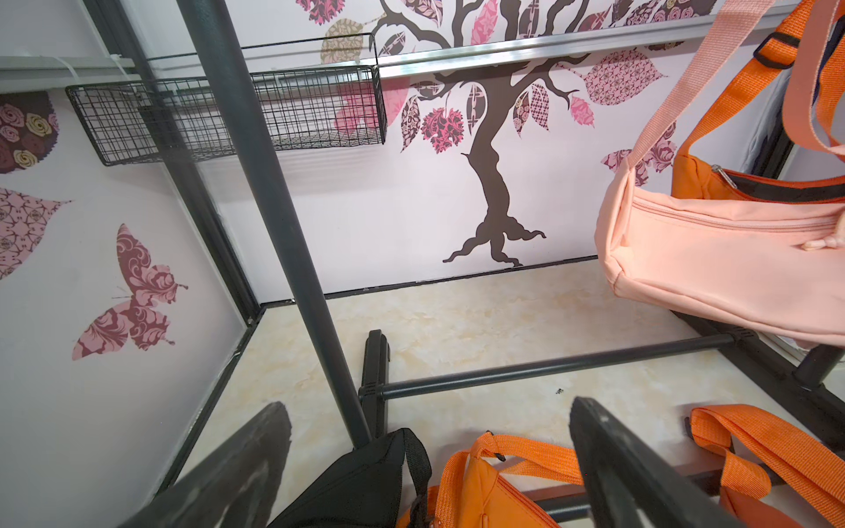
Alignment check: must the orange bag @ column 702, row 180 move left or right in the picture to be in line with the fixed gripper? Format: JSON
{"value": "left"}
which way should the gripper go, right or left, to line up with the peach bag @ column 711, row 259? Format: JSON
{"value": "right"}
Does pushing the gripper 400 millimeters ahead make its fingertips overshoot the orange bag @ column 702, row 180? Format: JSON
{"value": true}
